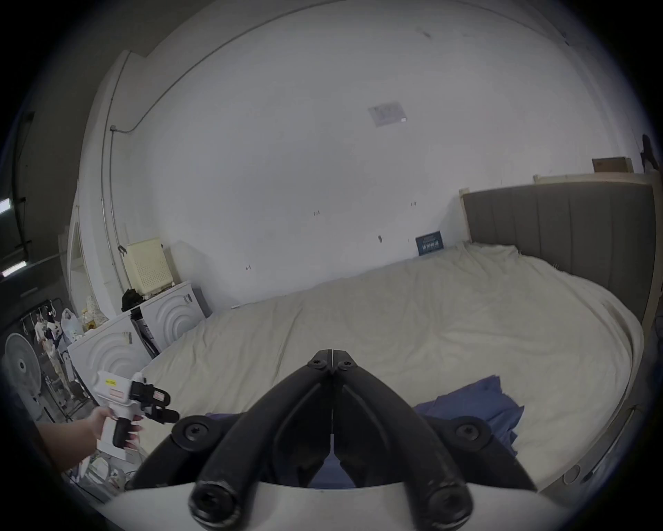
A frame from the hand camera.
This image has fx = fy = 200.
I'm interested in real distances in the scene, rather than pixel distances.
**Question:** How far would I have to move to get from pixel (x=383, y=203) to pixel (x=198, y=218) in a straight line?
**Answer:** 1.48 m.

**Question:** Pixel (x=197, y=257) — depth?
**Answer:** 1.49 m.

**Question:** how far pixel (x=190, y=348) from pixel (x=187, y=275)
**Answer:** 1.04 m.

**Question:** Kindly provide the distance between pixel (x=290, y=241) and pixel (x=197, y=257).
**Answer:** 0.93 m.

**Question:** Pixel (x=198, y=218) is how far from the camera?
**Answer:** 1.40 m.

